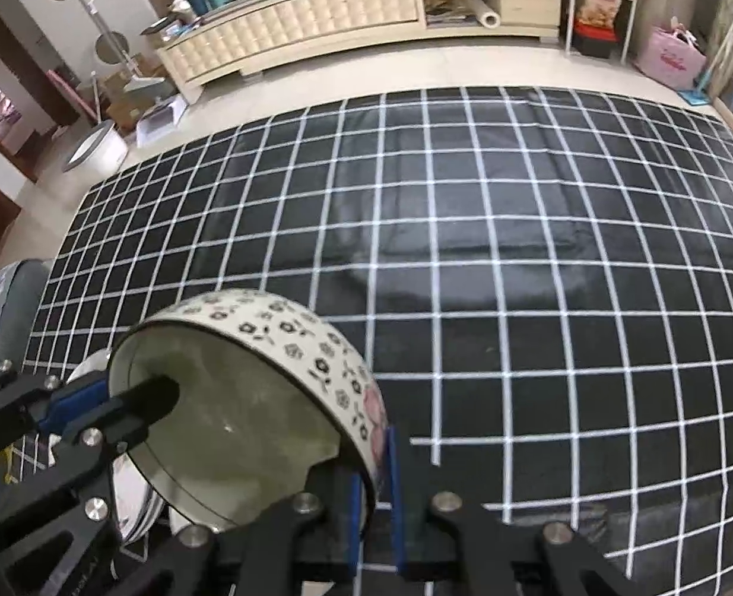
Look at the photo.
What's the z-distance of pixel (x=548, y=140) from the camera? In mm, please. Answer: 330 millimeters
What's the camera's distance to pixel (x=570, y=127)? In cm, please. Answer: 33.4 centimeters
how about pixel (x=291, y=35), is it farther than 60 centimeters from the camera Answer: Yes
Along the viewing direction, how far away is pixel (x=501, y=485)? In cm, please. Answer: 20.5 centimeters
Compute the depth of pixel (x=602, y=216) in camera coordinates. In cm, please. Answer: 27.7 centimeters
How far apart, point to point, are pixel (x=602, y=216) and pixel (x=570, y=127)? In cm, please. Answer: 13.3 centimeters
